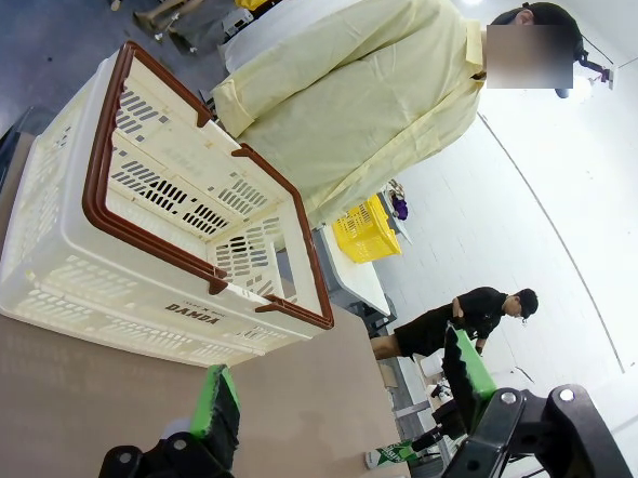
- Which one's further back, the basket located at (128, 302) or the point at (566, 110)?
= point at (566, 110)
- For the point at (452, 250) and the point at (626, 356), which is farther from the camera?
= point at (452, 250)
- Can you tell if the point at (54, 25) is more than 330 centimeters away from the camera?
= nope
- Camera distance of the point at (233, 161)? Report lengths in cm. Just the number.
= 56
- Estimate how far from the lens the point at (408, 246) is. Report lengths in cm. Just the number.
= 472
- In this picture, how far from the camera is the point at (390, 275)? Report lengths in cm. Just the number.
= 472
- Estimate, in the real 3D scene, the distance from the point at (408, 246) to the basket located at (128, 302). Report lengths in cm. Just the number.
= 455
